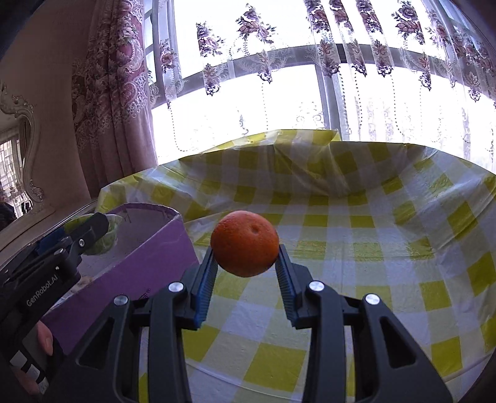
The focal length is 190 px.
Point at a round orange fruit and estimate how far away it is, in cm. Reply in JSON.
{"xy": [243, 240], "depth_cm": 10.1}
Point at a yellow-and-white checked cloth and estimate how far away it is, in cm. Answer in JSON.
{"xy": [398, 223], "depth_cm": 32.9}
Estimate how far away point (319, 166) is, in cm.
50.5
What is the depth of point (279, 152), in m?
0.536
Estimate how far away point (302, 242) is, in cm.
36.6
